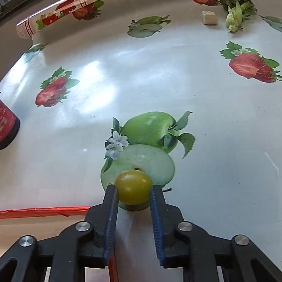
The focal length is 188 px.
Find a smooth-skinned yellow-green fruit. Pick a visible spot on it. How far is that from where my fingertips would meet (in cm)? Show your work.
Where the fingertips would meet: at (132, 191), depth ≈ 13.1 cm
Smooth-skinned yellow-green fruit: at (132, 186), depth ≈ 12.4 cm
Forward = object depth − fingertip depth = 12.4 − 13.1 = -0.7 cm
Right of the fingertips ≈ 0.0 cm
Down from the fingertips ≈ -0.5 cm
Total distance = √(forward² + right² + down²) = √((-0.7)² + 0.0² + (-0.5)²) = 0.9 cm
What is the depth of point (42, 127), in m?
0.209
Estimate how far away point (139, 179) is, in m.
0.127
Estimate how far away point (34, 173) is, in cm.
17.6
